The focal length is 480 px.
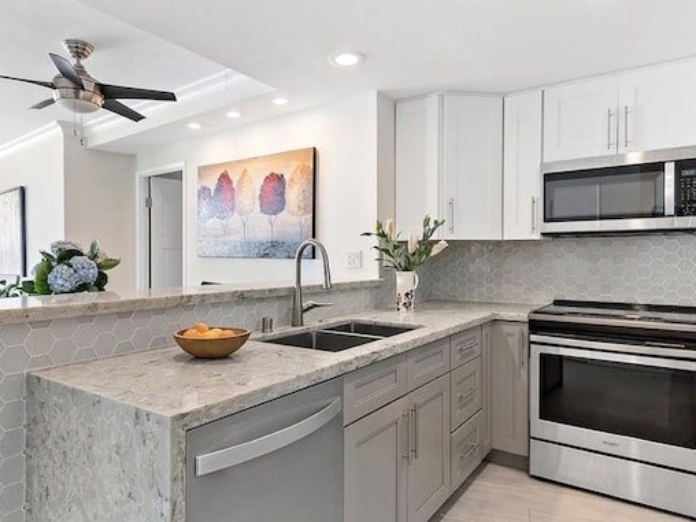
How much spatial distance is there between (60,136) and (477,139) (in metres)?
3.91

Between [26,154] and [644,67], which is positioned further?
[26,154]

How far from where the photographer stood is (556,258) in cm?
333

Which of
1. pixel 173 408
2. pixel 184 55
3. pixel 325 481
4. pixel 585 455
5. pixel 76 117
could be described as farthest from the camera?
pixel 76 117

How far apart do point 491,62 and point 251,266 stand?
2.31 m

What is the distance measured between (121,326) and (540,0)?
2057mm

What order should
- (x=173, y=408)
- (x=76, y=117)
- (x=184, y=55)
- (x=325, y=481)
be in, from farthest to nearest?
(x=76, y=117) > (x=184, y=55) > (x=325, y=481) > (x=173, y=408)

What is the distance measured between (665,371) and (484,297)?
130cm

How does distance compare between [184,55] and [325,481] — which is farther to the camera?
[184,55]

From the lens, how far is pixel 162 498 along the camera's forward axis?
1.02 meters

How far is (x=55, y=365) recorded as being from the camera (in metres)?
1.39

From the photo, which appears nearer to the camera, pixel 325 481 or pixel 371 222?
pixel 325 481

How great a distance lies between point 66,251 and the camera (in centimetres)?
177

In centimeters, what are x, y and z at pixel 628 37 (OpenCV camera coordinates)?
(134, -107, 238)

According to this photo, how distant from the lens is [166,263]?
16.6 ft

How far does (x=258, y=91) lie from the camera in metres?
3.23

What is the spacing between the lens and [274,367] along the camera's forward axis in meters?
1.46

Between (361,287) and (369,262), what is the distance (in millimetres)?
322

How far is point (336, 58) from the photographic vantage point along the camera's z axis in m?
2.56

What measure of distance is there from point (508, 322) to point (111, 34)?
2863 mm

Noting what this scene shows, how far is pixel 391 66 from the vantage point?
106 inches

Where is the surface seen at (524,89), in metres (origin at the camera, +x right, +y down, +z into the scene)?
(1.11, -1.08, 3.10)

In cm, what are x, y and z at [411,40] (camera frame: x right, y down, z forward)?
(31, -107, 236)
